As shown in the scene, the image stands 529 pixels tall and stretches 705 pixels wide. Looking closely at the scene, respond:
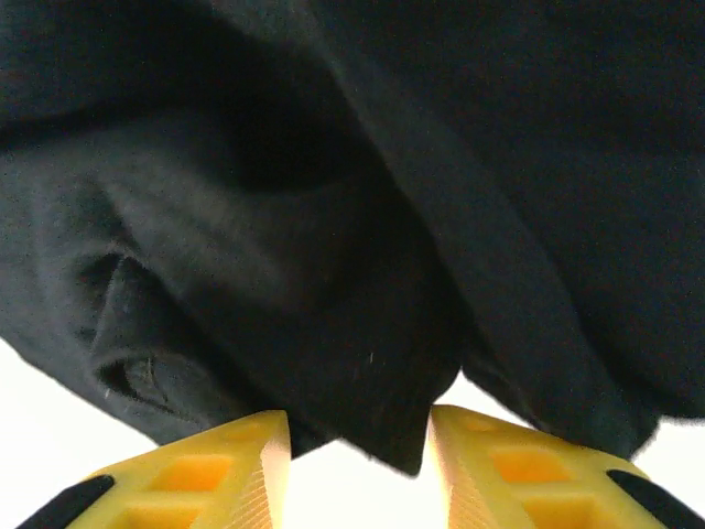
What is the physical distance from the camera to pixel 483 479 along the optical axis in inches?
2.45

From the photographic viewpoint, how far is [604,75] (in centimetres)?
8.4

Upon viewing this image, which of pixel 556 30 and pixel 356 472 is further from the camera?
pixel 356 472

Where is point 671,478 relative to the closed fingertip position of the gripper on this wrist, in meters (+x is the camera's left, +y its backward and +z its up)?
(-0.077, -0.011, -0.017)

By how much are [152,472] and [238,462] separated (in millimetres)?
13

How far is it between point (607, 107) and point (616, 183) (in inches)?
0.61

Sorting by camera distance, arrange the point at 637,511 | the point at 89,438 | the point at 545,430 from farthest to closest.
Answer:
the point at 89,438, the point at 545,430, the point at 637,511

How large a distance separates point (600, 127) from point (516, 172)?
1.9 centimetres

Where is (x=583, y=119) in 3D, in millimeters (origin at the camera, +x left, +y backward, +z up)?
(-46, -86, 29)

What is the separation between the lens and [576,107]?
0.086 m

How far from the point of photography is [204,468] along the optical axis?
72 millimetres

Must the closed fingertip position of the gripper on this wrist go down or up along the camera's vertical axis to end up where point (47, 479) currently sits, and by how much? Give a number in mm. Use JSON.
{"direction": "down", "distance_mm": 69}

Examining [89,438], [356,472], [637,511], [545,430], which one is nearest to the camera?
[637,511]

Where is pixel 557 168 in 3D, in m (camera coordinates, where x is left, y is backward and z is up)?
(-0.041, -0.086, 0.020)

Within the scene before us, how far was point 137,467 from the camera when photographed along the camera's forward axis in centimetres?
6.7

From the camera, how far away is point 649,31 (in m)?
0.080

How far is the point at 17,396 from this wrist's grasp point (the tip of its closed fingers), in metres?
0.185

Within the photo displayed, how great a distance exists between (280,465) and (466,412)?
39mm

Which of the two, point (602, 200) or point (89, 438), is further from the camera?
point (89, 438)

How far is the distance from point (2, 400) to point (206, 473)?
189 mm

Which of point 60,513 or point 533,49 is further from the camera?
point 533,49

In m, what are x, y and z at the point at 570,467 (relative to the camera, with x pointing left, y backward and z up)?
(-0.033, -0.065, -0.031)

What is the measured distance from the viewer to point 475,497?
63 millimetres

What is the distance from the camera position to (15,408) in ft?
0.644

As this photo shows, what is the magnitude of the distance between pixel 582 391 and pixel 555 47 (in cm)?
6.5

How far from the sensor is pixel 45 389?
0.604 ft

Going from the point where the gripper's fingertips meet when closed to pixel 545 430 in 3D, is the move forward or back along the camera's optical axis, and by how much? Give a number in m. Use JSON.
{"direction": "back", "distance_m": 0.019}
